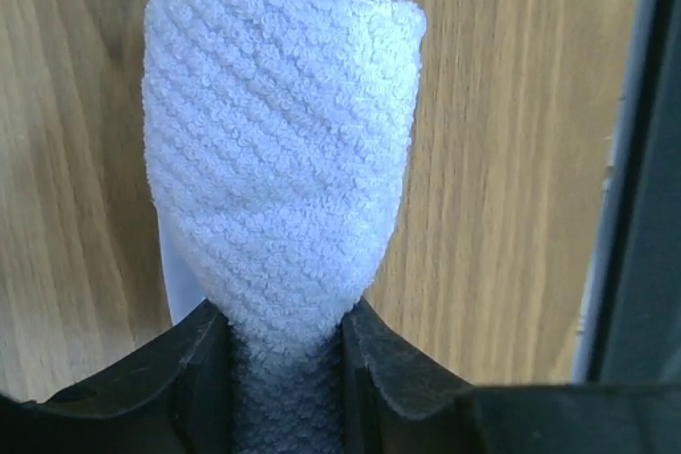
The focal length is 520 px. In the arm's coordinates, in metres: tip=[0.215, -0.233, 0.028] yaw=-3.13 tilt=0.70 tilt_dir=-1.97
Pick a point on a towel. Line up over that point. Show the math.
Towel: pixel (280, 86)
Where the gripper would land: (288, 293)
Error right in the picture ≈ -0.011 m
Error up in the picture ≈ 0.056 m
Picture right, in the arm's axes = (cos(yaw), sin(yaw)) = (cos(-3.13), sin(-3.13)) = (-1.000, -0.012)
Picture up, in the arm's axes = (-sin(yaw), cos(yaw)) = (0.012, -1.000)
Move = error right × picture right + error up × picture up = -0.011 × (-1.000, -0.012) + 0.056 × (0.012, -1.000) = (0.012, -0.056) m
Goal = tip + move = (0.215, -0.233) + (0.012, -0.056) = (0.227, -0.289) m
Distance to move = √(0.012² + (-0.056)²) = 0.057 m
Lined up already (within 0.02 m)? 0.057 ≥ 0.02, so no
